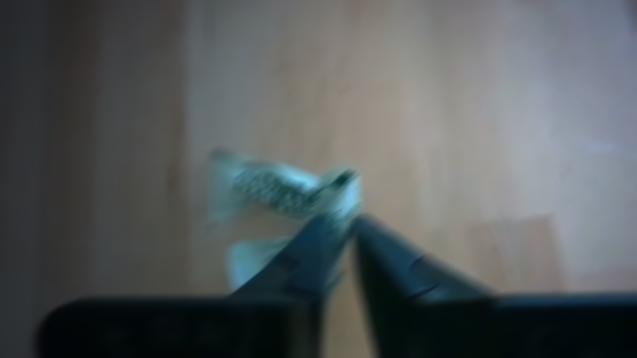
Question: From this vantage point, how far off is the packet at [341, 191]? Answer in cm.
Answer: Around 10.8 centimeters.

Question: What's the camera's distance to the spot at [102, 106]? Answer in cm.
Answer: The depth is 14.9 centimeters.

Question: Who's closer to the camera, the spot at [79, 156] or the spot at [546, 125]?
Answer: The spot at [546, 125] is in front.

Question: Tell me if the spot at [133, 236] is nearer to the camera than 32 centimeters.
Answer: yes

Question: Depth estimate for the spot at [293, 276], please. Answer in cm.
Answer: It's roughly 6.5 centimeters from the lens.

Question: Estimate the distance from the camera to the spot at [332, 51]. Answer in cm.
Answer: Somewhere near 13.7 centimeters.

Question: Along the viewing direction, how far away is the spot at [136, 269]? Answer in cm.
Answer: Looks like 13.2 centimeters.

